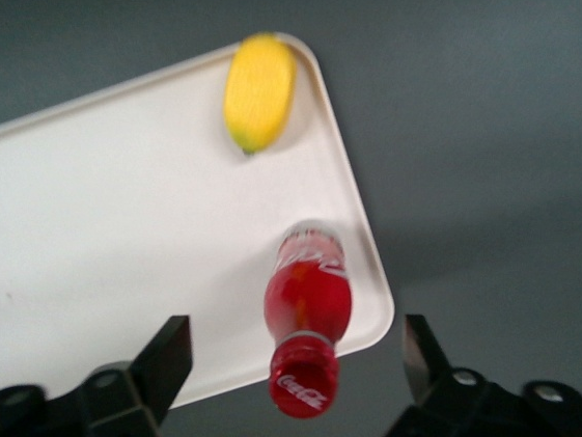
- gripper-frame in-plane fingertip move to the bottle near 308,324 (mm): 5 right / 23 down
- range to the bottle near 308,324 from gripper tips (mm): 53
